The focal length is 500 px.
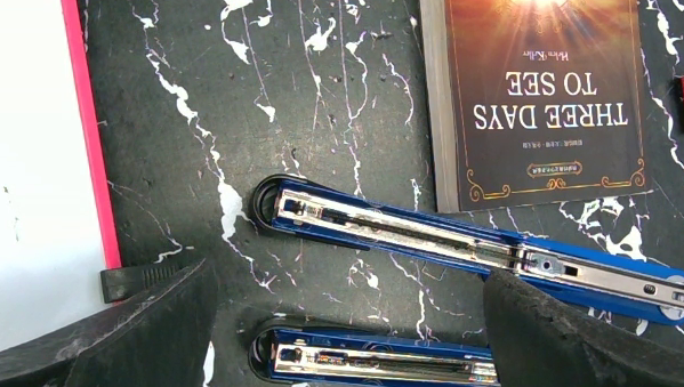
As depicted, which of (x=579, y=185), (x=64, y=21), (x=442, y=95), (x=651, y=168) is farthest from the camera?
(x=651, y=168)

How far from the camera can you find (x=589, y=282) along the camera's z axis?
0.27m

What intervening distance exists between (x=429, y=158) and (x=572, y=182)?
0.09 m

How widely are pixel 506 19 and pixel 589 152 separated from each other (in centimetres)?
9.3

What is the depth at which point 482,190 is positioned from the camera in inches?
10.37

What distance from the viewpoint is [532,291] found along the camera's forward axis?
116 mm

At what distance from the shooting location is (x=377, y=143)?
27.0 centimetres

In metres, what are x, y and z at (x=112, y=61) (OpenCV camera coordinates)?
(-0.109, -0.063, 0.240)

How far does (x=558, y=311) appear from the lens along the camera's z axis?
0.10 meters

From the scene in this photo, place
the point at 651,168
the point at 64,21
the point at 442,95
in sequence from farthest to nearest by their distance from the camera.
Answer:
the point at 651,168
the point at 442,95
the point at 64,21

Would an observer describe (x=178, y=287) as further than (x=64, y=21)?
No

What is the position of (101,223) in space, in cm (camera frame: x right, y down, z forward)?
(-9.5, 1.2, 19.5)

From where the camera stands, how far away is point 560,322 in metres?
0.10

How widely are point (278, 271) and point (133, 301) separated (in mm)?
145

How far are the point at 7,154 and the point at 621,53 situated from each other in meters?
0.32

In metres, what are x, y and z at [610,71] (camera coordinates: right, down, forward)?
(0.163, -0.074, 0.298)

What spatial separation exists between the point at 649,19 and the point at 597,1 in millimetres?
50

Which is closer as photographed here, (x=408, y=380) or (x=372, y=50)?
(x=408, y=380)

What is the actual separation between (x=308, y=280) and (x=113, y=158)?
0.11 meters

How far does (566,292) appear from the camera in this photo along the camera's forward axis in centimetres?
27.8

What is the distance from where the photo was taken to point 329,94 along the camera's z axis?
0.27m

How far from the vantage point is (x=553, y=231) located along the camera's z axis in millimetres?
294

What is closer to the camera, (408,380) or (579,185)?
(408,380)
